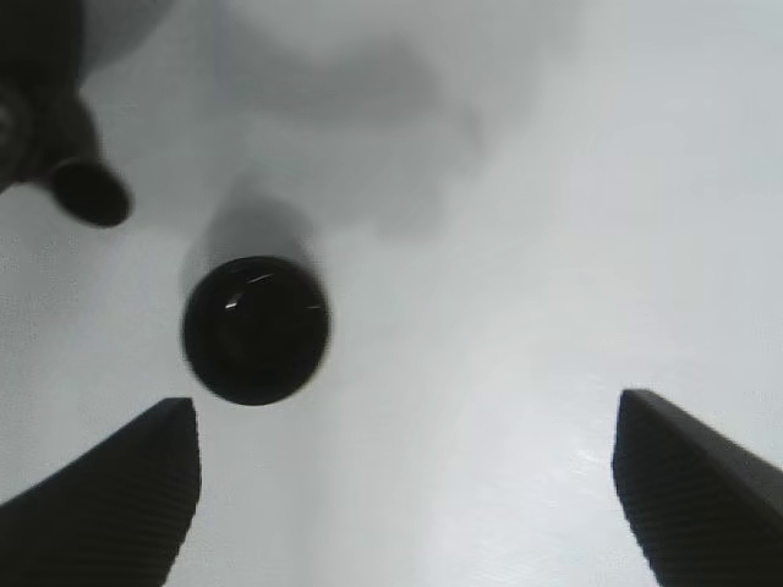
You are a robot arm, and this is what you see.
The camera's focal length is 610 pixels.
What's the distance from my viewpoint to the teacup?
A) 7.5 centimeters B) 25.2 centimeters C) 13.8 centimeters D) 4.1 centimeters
B) 25.2 centimeters
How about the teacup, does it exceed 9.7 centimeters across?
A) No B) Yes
A) No
